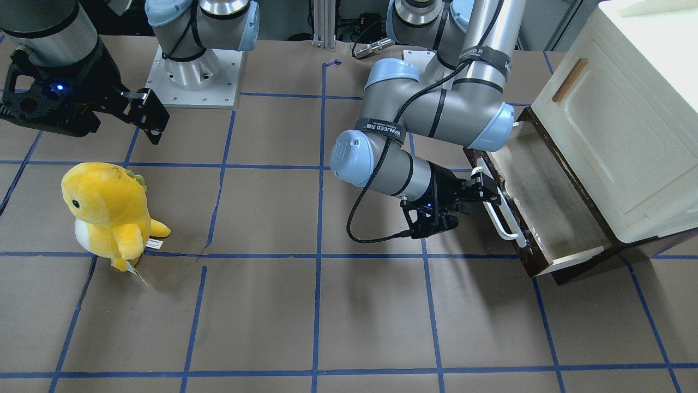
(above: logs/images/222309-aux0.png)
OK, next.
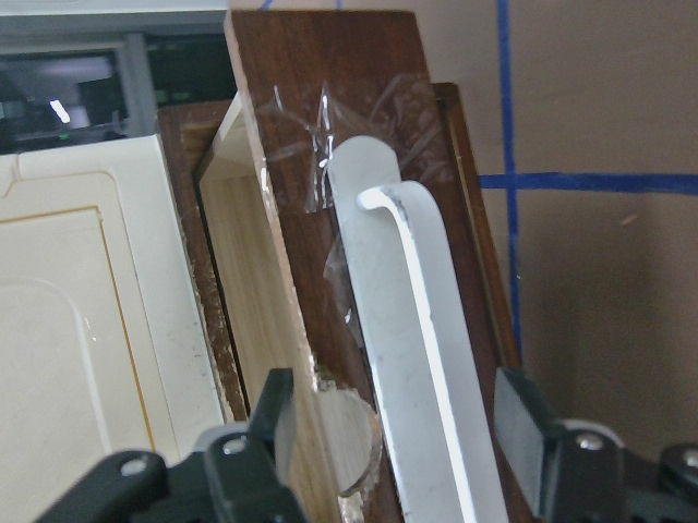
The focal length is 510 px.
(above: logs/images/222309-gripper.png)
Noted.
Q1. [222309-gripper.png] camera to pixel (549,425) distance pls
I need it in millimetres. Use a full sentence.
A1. Pixel (549,425) lies at roughly 114 millimetres from the camera.

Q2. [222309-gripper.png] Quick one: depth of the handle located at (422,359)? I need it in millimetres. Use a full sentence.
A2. Relative to the camera, the handle located at (422,359) sits at a depth of 154 millimetres.

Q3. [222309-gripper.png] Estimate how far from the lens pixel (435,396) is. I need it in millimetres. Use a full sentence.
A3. From the lens, pixel (435,396) is about 154 millimetres away.

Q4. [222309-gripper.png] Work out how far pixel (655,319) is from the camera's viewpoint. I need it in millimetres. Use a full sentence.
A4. Looking through the camera, pixel (655,319) is about 263 millimetres away.

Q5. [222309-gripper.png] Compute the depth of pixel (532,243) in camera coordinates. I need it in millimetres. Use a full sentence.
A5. From where the picture was taken, pixel (532,243) is about 331 millimetres away.

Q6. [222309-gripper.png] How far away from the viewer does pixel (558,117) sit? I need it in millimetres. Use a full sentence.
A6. Measured from the camera, pixel (558,117) is 290 millimetres away.

